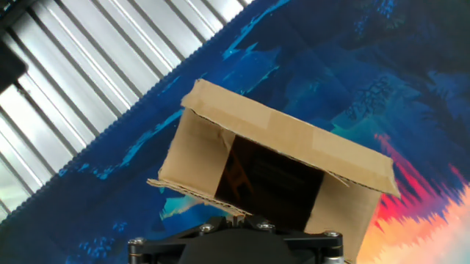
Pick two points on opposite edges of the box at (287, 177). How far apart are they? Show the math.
Actual size ~ 20.7 cm
Endpoints: (176, 132), (373, 213)
Apparent size = sqrt((373 - 176)**2 + (213 - 132)**2) = 213 px
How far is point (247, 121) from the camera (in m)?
0.308
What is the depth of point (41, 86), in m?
0.467
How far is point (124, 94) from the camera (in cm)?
46.8
